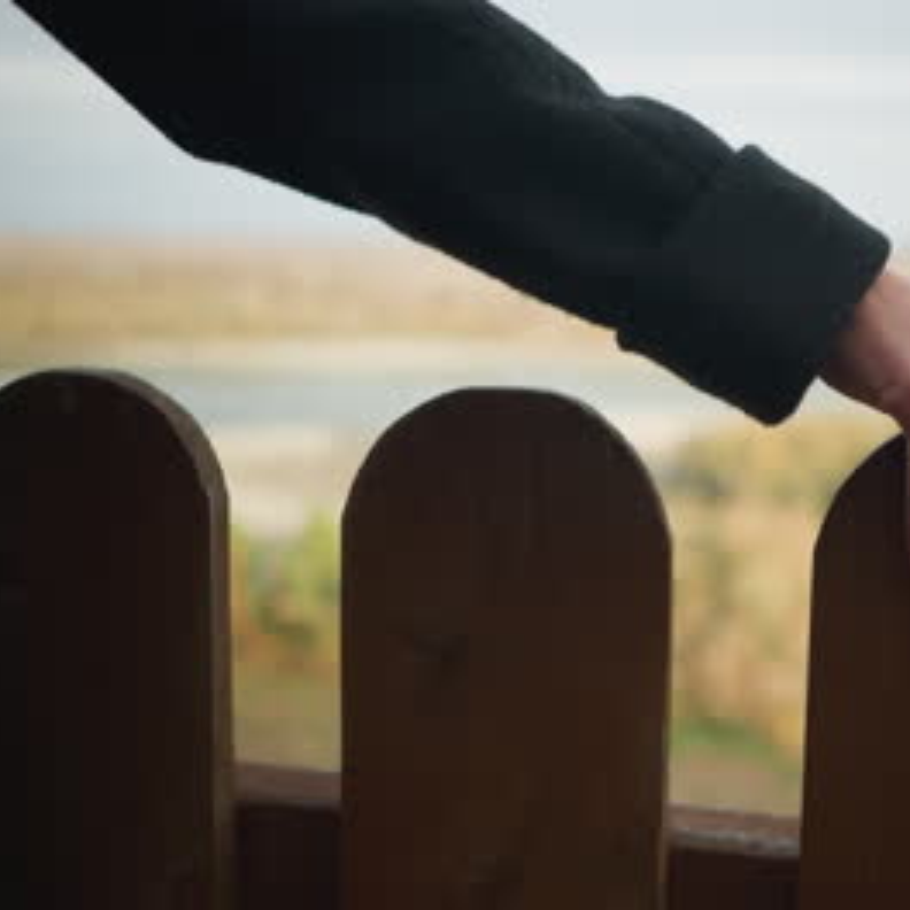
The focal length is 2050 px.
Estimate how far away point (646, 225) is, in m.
0.796
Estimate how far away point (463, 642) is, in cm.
87.6
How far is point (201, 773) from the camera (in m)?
0.901
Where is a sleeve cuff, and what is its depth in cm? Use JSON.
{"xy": [753, 287], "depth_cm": 78.1}
